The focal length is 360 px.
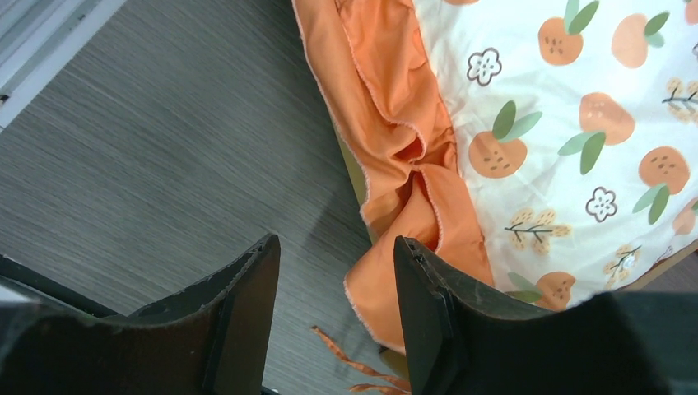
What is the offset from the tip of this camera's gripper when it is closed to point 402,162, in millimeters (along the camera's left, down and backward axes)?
(-38, -41, -80)

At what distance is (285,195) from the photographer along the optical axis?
0.33m

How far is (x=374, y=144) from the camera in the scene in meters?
0.23

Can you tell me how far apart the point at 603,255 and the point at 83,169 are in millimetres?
395

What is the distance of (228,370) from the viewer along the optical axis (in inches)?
2.98

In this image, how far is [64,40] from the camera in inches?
11.09

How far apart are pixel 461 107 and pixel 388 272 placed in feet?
0.42

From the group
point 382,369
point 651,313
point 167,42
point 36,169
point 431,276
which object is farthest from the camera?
point 382,369

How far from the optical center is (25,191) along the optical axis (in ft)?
0.85

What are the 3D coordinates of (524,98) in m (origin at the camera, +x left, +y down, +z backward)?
(-0.119, -0.068, -0.239)

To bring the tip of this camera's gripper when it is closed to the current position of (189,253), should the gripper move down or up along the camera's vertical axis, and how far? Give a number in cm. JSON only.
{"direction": "down", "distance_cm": 2.7}

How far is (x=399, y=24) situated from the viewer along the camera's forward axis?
244mm

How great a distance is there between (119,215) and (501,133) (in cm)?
29.6

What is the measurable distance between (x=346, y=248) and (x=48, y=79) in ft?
0.91

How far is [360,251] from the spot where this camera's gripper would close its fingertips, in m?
0.20

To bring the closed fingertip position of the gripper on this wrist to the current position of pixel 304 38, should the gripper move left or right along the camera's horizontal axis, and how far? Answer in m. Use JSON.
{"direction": "left", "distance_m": 0.026}

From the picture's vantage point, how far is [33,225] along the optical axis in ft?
0.86

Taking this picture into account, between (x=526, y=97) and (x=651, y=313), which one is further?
(x=526, y=97)

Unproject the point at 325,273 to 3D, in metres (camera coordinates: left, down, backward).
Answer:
(0.022, 0.071, -0.337)

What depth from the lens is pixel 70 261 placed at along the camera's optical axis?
0.27 meters

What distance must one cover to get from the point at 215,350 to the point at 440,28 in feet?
0.79

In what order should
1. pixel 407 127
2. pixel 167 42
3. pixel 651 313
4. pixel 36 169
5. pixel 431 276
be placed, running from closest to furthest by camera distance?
pixel 651 313 < pixel 431 276 < pixel 407 127 < pixel 36 169 < pixel 167 42

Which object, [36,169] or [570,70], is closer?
[570,70]

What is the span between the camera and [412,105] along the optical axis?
9.47 inches

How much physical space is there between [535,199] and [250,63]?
0.856ft

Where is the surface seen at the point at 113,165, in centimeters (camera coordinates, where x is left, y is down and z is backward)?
(18.7, -2.6, -27.9)

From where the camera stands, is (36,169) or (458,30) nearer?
(458,30)
